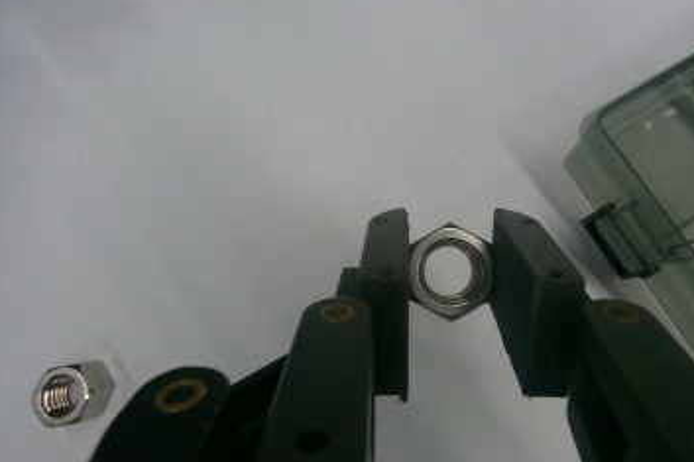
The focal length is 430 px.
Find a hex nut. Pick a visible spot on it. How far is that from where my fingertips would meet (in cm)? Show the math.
Where the fingertips would meet: at (443, 252), depth ≈ 11.2 cm
Hex nut: at (73, 390), depth ≈ 15.7 cm
Forward = object depth − fingertip depth = 15.7 − 11.2 = 4.5 cm
Right of the fingertips ≈ -13.3 cm
Down from the fingertips ≈ 5.4 cm
Total distance = √(forward² + right² + down²) = √(4.5² + (-13.3)² + 5.4²) = 15.0 cm
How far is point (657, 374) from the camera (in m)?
0.056
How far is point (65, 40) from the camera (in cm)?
19.6
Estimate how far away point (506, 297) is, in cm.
9.0
